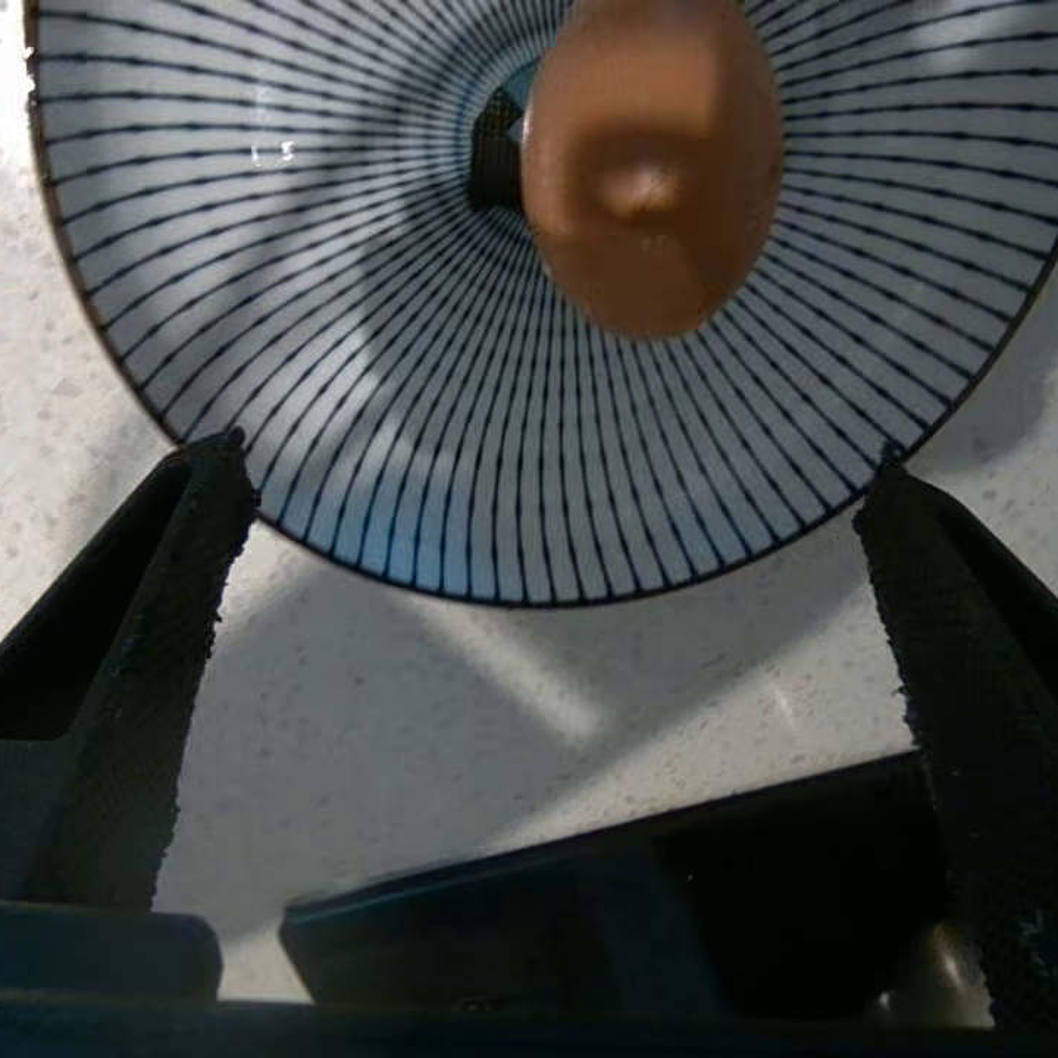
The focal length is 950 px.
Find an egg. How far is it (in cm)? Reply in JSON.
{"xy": [653, 178], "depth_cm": 14.7}
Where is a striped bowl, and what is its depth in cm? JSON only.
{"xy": [404, 369], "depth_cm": 19.7}
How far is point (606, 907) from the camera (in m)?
0.29
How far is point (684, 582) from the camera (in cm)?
20.5
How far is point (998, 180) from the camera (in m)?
0.18
